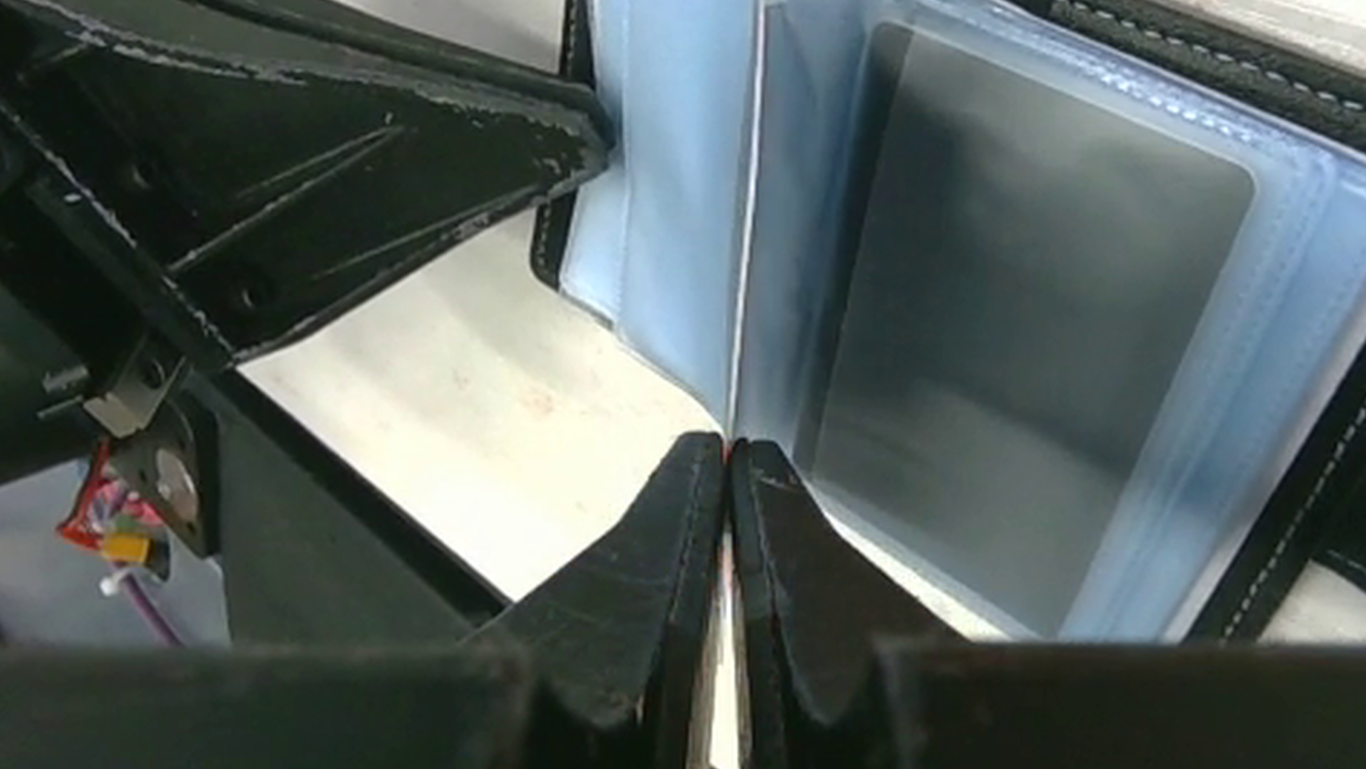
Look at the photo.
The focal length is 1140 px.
- To hold on to the card holder near column 1085, row 277 for as long as possible while panning, which way should the camera go, left or right?
- Right.
- If this image were displayed normally, would the grey credit card near column 1033, row 240 show up on the left or right half?
- Right.
